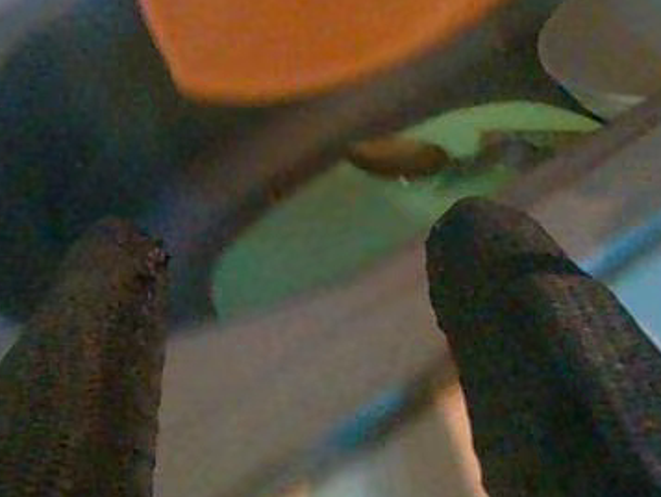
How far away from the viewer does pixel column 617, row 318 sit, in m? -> Pixel column 617, row 318 sits about 0.075 m away.
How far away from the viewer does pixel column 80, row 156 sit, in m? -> Pixel column 80, row 156 sits about 0.411 m away.
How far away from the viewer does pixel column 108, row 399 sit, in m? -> Pixel column 108, row 399 sits about 0.069 m away.
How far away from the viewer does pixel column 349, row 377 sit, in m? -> Pixel column 349, row 377 sits about 0.129 m away.
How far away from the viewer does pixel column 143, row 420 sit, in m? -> Pixel column 143, row 420 sits about 0.079 m away.
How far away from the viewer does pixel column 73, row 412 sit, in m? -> Pixel column 73, row 412 sits about 0.064 m away.
